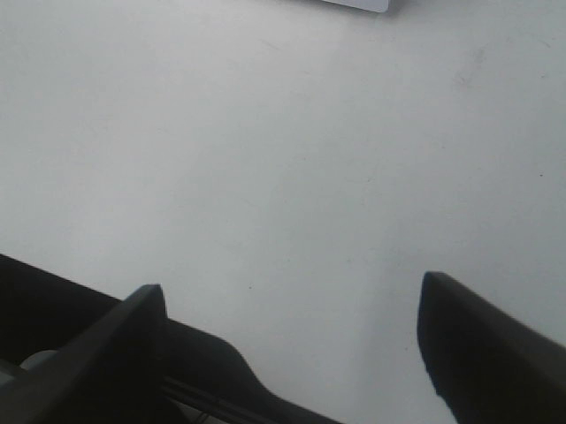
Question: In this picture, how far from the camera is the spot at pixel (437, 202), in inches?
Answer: Approx. 14.5 inches

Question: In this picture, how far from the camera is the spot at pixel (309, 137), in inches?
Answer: Approx. 15.5 inches

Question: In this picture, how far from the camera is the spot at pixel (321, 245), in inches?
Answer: Approx. 14.4 inches

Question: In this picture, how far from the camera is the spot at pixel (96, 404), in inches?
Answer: Approx. 3.1 inches

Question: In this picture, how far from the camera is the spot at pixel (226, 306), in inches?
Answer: Approx. 14.1 inches

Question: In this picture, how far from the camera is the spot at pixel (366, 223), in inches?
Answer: Approx. 14.5 inches

